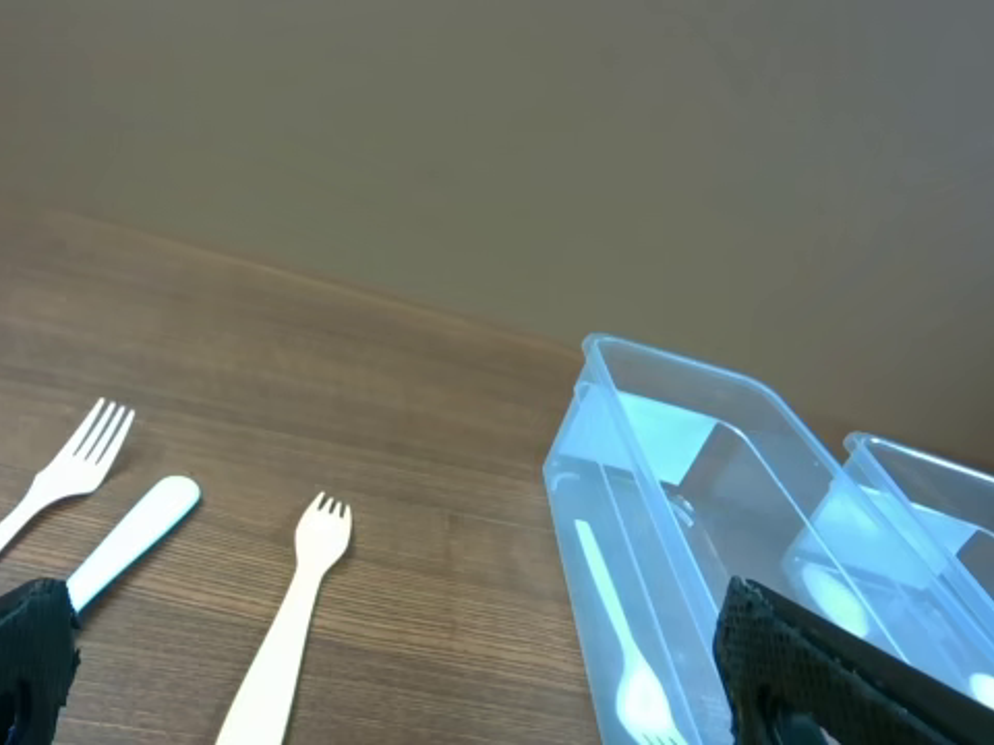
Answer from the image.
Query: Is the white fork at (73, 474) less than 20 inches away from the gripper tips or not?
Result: Yes.
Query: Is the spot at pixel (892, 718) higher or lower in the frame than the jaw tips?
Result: Lower.
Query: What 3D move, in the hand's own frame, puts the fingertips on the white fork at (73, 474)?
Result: Left: 6.3 inches, down: 4.6 inches and forward: 8.0 inches.
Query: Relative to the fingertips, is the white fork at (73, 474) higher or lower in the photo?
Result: Higher.
